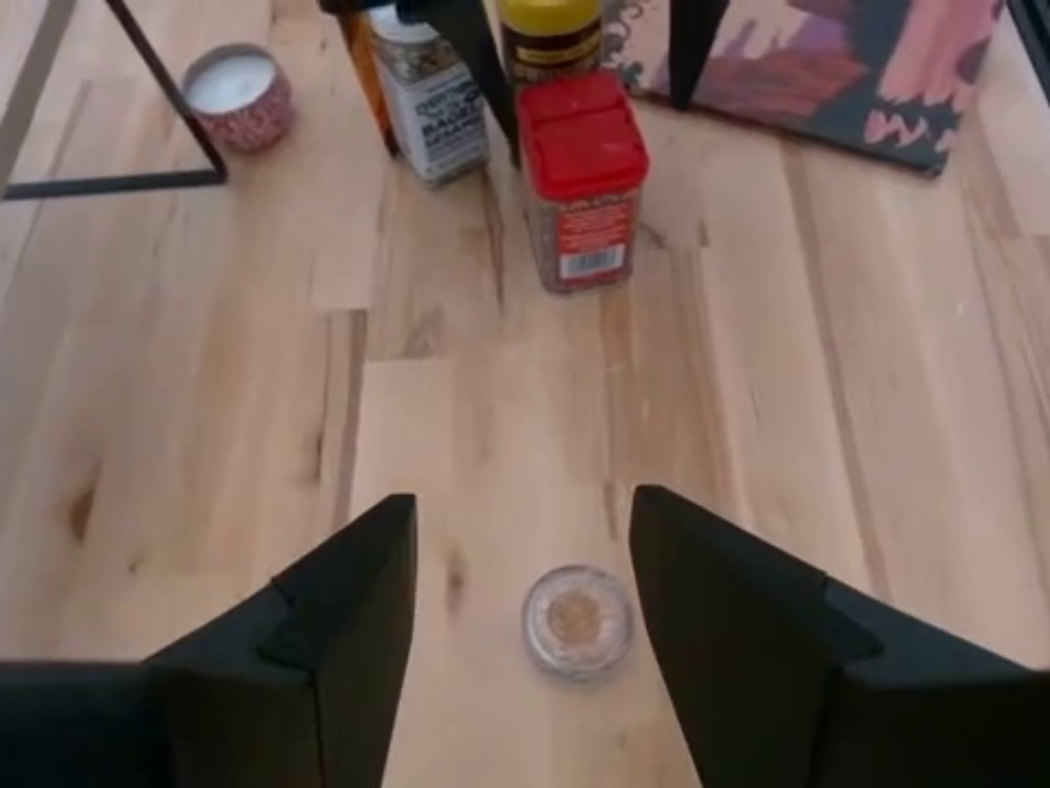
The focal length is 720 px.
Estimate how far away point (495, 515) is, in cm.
32.3
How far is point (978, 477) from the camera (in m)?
0.303
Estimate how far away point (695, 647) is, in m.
0.084
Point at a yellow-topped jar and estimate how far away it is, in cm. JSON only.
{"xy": [570, 43], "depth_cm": 31.8}
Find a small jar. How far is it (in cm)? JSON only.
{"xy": [583, 144], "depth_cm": 30.1}
